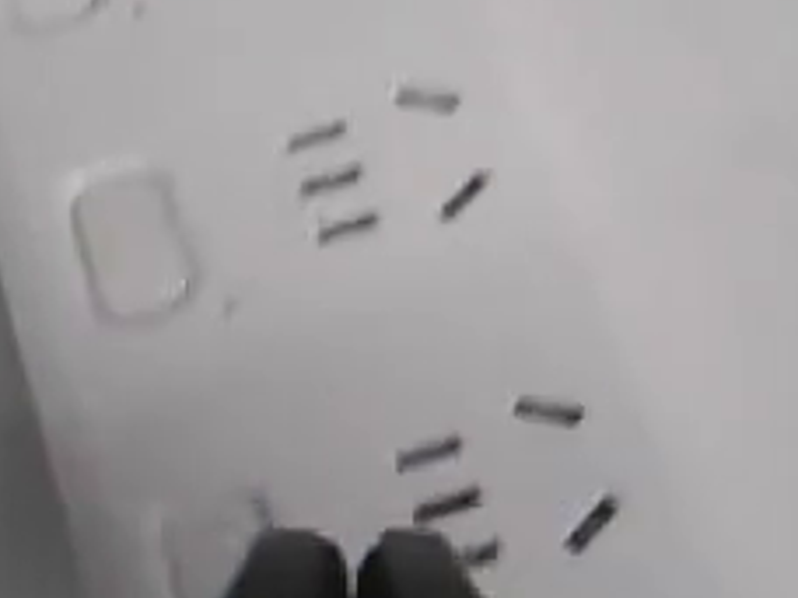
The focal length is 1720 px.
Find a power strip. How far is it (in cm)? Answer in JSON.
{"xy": [295, 274], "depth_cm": 19.8}
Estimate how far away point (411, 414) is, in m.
0.192
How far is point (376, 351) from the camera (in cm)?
19.4
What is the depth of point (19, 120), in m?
0.209
